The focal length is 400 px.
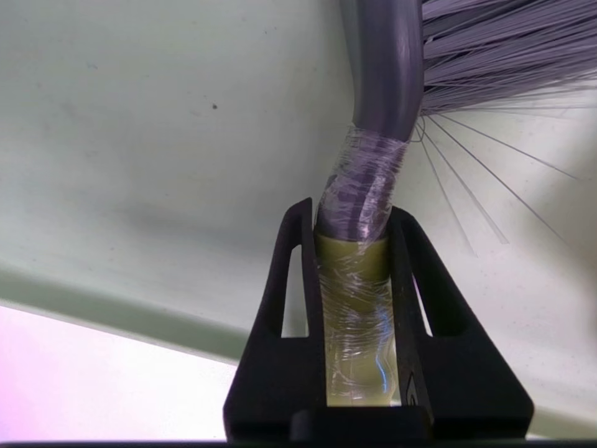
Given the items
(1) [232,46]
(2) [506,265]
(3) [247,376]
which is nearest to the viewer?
(3) [247,376]

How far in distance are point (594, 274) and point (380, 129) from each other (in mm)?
107

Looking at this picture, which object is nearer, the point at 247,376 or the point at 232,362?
the point at 247,376

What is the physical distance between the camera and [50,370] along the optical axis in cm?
16.5

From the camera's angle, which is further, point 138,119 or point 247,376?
point 138,119

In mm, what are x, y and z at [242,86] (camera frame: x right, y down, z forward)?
(-19, -46, 135)

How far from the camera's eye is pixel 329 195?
14.3 centimetres

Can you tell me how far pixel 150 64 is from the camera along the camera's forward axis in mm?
133

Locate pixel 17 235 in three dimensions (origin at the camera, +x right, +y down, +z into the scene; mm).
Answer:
(-102, 4, 148)

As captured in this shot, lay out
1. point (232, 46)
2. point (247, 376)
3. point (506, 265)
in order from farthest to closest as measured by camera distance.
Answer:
point (506, 265)
point (232, 46)
point (247, 376)

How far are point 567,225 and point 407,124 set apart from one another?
0.249 feet

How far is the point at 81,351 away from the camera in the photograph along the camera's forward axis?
163 mm

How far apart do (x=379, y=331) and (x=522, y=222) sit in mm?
69

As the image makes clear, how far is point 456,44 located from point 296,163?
3.15 inches

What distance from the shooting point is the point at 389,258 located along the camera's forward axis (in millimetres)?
141

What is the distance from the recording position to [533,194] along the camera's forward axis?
5.74 inches

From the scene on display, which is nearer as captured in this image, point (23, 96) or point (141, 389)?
point (23, 96)

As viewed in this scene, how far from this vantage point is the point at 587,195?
14.6cm

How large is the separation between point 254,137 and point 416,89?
5.7 centimetres

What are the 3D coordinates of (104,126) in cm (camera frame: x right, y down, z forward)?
(-6.6, -3.3, 13.8)

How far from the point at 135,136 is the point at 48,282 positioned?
0.215ft

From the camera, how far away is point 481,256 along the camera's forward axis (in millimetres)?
152

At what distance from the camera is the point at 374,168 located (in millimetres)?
137
